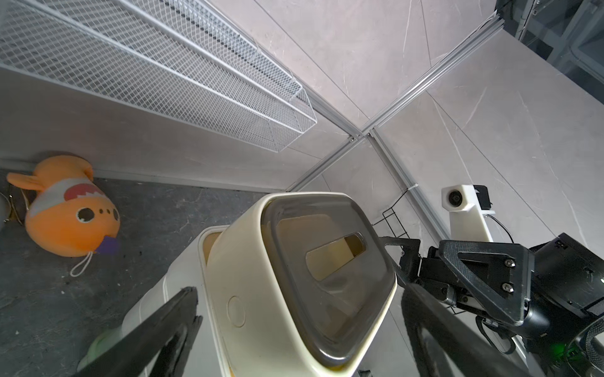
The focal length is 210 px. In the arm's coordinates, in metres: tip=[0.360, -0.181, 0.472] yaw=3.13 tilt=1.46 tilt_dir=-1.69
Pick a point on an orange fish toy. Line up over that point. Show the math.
Orange fish toy: at (69, 215)
Going straight down, the gripper lands at: (255, 326)
Offset right in the image: about -0.167 m
Offset up in the image: about 0.191 m
Image right, in the arm's axes = (cos(yaw), sin(yaw)) = (cos(3.13), sin(3.13)) = (-1.000, 0.012)
Image up, in the arm's axes = (-sin(yaw), cos(yaw)) = (-0.012, -1.000)
Move = offset right * image right + offset up * image up = -0.167 * (-1.000, 0.012) + 0.191 * (-0.012, -1.000) = (0.165, -0.193) m
Goal = tip + move = (0.360, -0.181) + (0.165, -0.193) = (0.525, -0.374) m
Length of the move = sqrt(0.165^2 + (-0.193)^2) = 0.254 m
Already lined up (within 0.02 m)? 0.254 >= 0.02, so no
